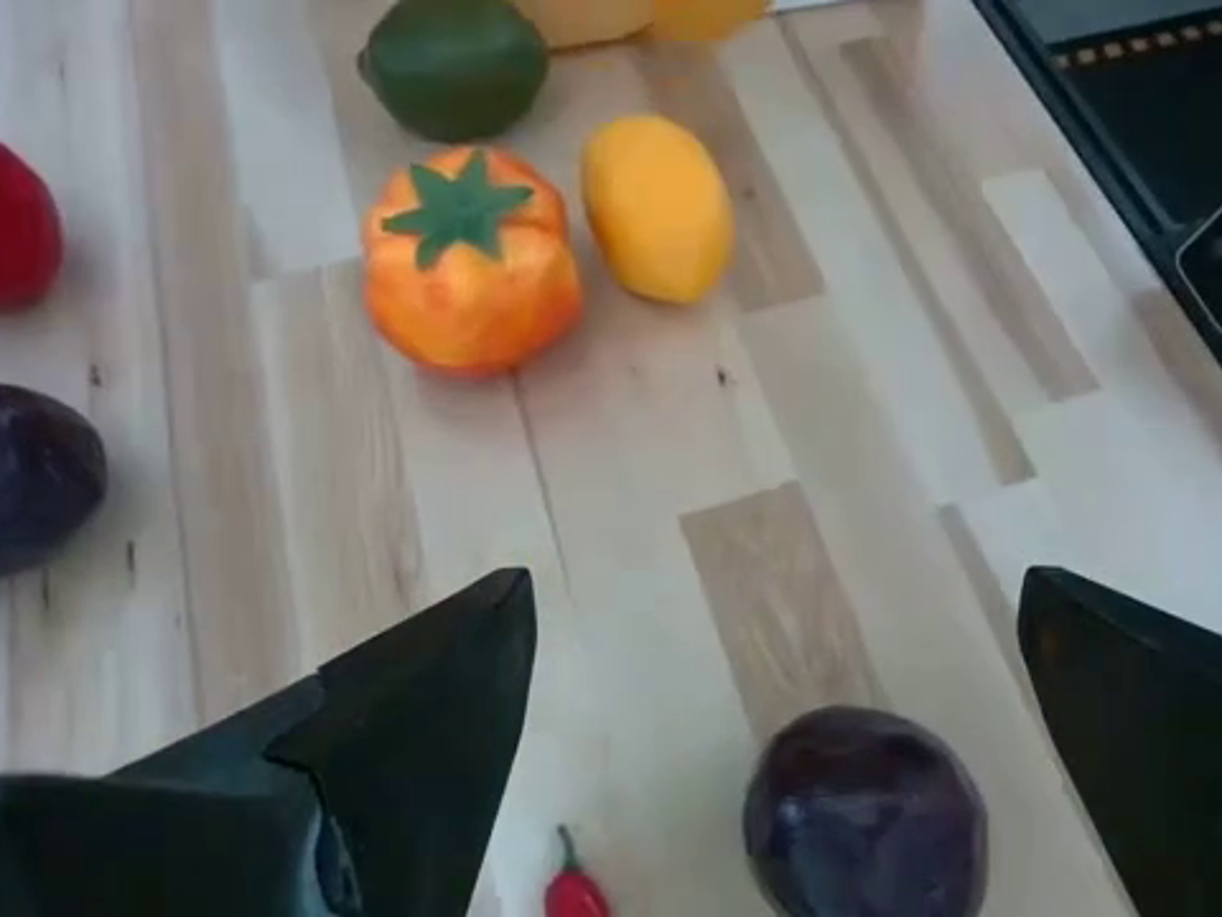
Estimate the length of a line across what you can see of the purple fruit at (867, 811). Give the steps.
True size ≈ 6.3 cm
Edges: (744, 811), (986, 811)
Apparent size = 986 − 744 = 242 px
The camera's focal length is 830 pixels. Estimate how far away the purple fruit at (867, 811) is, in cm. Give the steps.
Distance from the camera = focal length × true size ÷ apparent size = 830 × 6.3 ÷ 242 = 21.6 cm
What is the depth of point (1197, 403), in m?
0.322
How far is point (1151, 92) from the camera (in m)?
1.610
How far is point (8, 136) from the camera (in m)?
0.344
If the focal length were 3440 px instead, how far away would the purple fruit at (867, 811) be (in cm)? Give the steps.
Distance from the camera = focal length × true size ÷ apparent size = 3440 × 6.3 ÷ 242 = 89.6 cm
